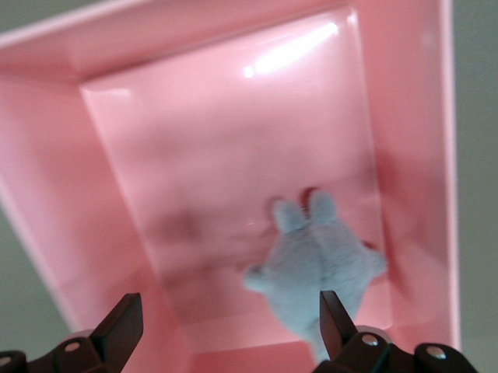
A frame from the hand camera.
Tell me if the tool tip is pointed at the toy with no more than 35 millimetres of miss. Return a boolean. false
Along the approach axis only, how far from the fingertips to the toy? approx. 63 millimetres
